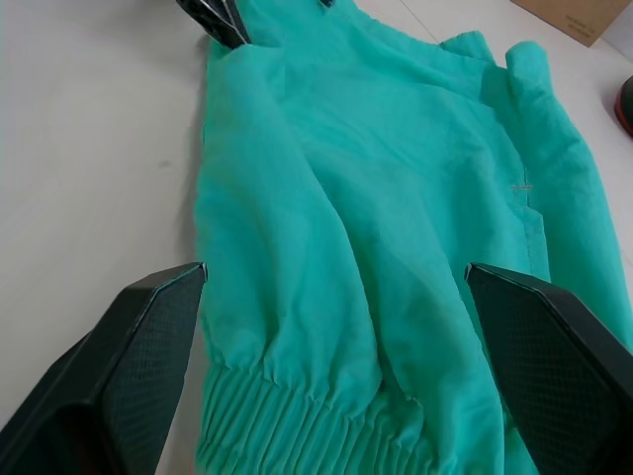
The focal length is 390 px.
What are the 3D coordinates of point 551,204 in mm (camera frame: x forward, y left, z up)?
(230, -142, 18)

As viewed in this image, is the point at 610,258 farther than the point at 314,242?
Yes

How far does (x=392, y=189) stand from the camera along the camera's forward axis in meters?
0.183

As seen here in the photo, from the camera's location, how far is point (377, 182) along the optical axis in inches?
7.26

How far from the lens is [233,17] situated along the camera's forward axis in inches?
8.71

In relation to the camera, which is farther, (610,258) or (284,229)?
(610,258)

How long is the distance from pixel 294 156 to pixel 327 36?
6.64 inches

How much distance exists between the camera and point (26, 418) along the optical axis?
0.181 ft

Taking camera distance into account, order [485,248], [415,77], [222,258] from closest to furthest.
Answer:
[222,258] < [485,248] < [415,77]

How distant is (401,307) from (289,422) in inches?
1.92

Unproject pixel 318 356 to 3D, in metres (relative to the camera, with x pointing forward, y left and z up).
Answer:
(0.111, -0.001, -0.035)

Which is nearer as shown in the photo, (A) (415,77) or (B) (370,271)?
(B) (370,271)

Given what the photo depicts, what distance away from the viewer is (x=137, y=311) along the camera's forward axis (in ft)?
0.222

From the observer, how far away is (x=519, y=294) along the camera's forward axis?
0.254 ft

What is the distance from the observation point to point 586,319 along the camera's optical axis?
65 mm

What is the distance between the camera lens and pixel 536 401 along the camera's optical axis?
71mm

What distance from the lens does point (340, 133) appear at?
21.5 centimetres

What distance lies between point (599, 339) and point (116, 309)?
8.2 centimetres

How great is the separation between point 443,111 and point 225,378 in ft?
0.730

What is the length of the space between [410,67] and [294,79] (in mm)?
95

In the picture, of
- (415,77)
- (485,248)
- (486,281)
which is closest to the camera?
(486,281)

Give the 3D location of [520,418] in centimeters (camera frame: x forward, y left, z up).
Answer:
(7.5, -4.1, -3.7)

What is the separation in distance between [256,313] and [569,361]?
79 millimetres
